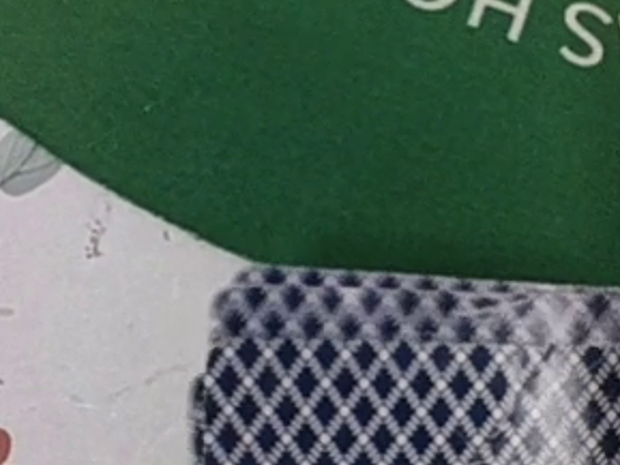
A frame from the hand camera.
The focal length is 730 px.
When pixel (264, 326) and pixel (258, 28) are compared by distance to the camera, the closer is pixel (264, 326).
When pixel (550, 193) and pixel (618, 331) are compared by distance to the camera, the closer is pixel (618, 331).
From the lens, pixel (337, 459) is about 3 inches away.
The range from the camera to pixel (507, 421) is 3 inches.
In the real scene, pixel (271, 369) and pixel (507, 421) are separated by 1 inch, point to point.
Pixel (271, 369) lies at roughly 3 inches from the camera.
